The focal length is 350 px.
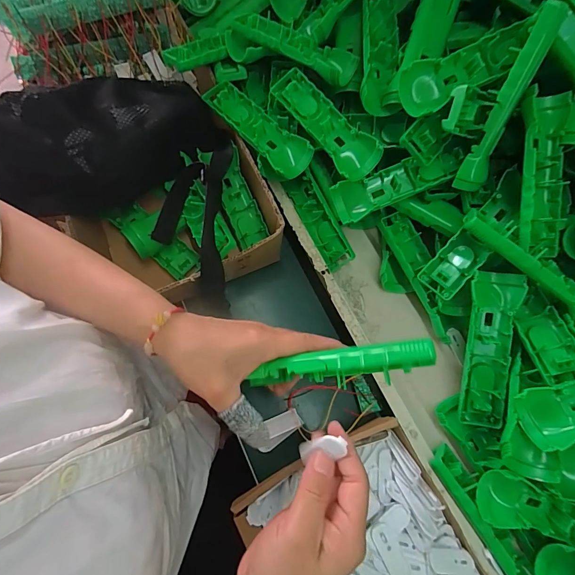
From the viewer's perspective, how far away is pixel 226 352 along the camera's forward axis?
26.7cm

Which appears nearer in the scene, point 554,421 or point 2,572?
point 2,572

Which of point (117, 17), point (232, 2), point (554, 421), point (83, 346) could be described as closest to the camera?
point (83, 346)

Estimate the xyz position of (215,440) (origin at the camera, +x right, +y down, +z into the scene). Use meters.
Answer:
(-0.093, 0.196, 0.450)

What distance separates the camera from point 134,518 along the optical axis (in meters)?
0.233

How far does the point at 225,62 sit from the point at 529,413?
1.698ft

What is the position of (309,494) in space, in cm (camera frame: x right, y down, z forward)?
(1.4, 13.8, 23.6)

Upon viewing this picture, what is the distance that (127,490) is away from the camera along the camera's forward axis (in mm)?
238

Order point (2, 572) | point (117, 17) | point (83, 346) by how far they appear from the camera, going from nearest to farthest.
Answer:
1. point (2, 572)
2. point (83, 346)
3. point (117, 17)

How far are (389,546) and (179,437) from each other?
0.772ft

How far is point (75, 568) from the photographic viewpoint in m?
0.186

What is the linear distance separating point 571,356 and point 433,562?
0.742ft

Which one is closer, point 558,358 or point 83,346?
point 83,346

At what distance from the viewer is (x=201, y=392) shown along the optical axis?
0.259 metres

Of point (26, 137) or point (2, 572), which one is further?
point (26, 137)

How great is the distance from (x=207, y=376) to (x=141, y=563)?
0.415 ft

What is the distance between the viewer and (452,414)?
1.279ft

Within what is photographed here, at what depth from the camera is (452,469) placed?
35.2 centimetres

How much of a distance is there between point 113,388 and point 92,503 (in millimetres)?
75

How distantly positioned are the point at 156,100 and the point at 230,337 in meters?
0.310

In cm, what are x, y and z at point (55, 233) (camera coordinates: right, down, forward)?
(-19.1, -4.4, 28.4)

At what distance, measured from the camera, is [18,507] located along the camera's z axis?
0.173 m

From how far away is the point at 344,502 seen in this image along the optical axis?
0.786 ft
